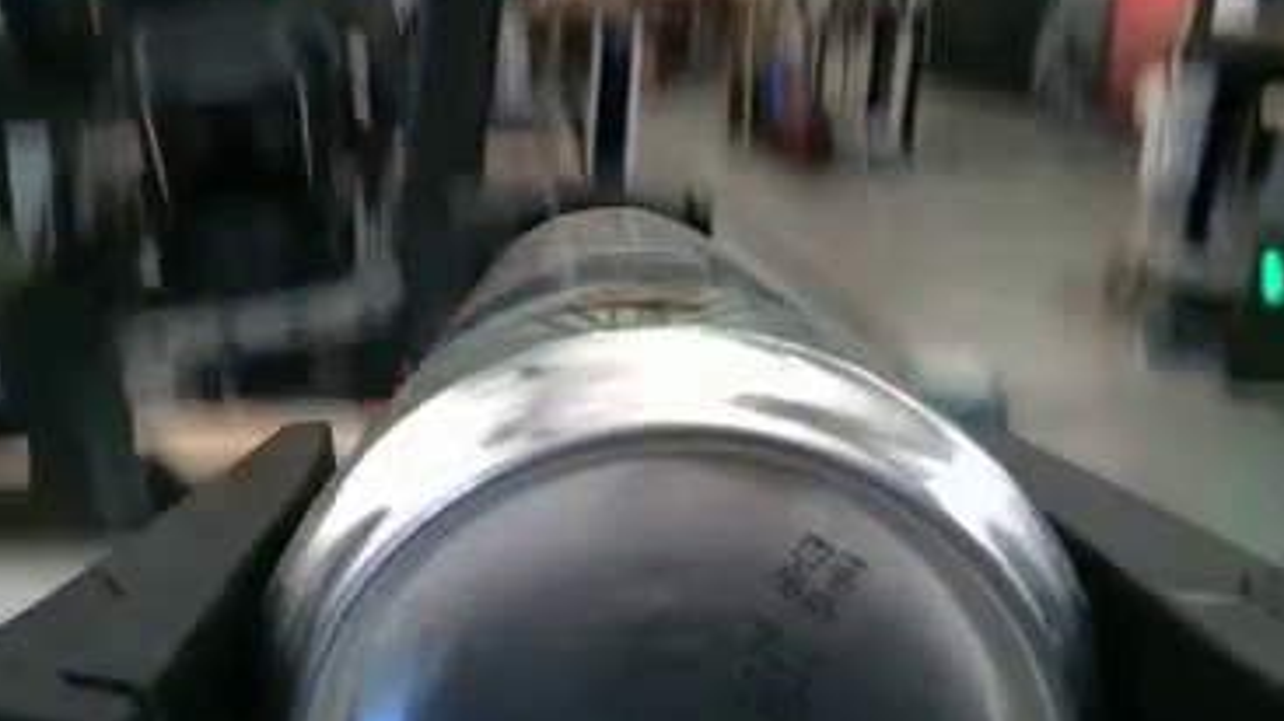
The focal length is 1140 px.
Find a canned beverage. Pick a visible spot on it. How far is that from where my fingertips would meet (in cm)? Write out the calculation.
Where the fingertips would meet: pixel (638, 486), depth: about 10.9 cm
Canned beverage: pixel (676, 603), depth: about 6.8 cm
Ahead = object depth - fingertip depth = 6.8 - 10.9 = -4.1 cm
Right of the fingertips: about -0.2 cm
Down from the fingertips: about 0.0 cm
Straight-line distance = sqrt(ahead^2 + right^2 + down^2) = sqrt((-4.1)^2 + (-0.2)^2 + 0.0^2) = 4.1 cm
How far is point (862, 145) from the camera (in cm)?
544.3
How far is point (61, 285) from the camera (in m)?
0.33
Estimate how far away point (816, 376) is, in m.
0.07
